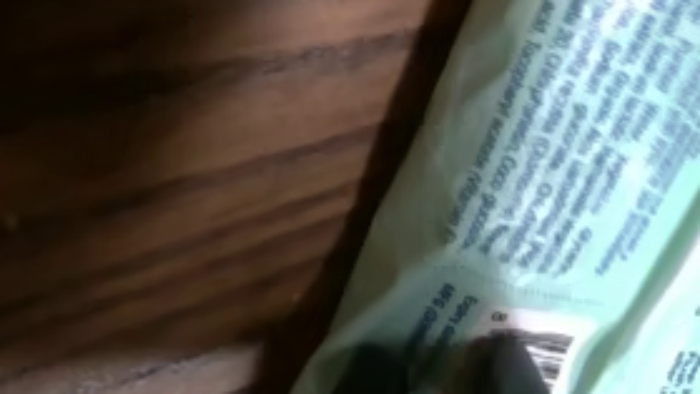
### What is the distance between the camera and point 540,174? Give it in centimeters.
Roughly 8.2 cm.

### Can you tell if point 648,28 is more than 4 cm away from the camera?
yes

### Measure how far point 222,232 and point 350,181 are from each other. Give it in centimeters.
roughly 1.6 cm

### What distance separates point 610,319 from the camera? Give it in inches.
3.7 in from the camera.

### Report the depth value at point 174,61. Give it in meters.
0.085 m, roughly.

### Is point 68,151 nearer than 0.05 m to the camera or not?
no

